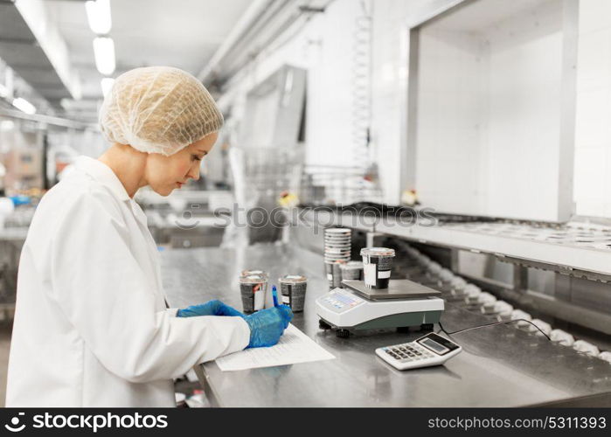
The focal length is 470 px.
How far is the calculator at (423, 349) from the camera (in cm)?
124.1
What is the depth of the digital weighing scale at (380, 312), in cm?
144.0
